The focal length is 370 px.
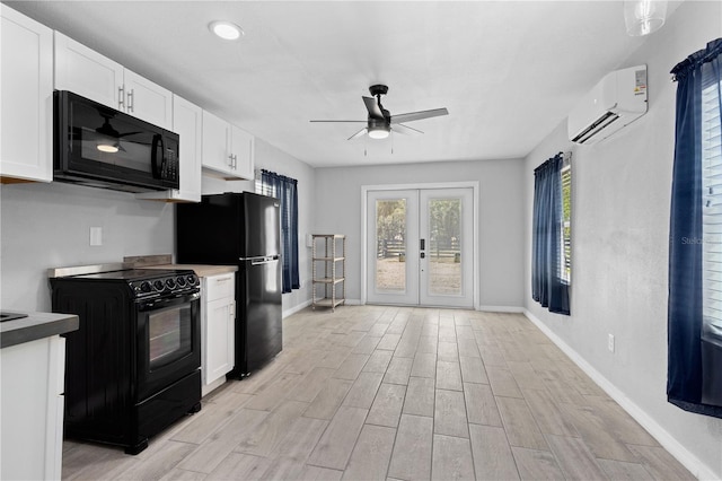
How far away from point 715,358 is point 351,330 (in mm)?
3673

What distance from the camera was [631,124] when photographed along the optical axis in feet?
8.69

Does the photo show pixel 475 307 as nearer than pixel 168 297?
No

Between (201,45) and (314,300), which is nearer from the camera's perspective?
(201,45)

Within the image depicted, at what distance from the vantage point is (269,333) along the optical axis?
361cm

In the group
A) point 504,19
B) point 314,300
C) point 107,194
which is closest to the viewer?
point 504,19

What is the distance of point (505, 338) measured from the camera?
15.0 feet

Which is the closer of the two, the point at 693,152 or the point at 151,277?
the point at 693,152

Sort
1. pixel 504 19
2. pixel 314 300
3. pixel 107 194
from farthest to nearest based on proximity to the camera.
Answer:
pixel 314 300 → pixel 107 194 → pixel 504 19

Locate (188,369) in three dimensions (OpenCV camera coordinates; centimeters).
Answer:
(-122, 91, 261)

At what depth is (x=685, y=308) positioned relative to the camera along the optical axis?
1896 millimetres

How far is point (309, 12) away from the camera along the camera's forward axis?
2139 mm

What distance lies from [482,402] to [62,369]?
2.60 metres

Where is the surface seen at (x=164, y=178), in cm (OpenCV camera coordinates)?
(-146, -46, 274)

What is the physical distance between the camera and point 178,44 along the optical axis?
2.48 m

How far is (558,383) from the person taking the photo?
10.4ft

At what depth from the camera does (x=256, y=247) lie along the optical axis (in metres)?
3.41

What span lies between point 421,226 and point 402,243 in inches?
17.9

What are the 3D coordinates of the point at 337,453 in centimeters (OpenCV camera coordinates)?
(-13, 123, 214)

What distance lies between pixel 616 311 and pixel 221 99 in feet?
12.6

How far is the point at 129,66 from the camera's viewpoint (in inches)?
109

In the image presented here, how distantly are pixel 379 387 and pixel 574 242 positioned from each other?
2.46 m

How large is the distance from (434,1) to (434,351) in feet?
10.6
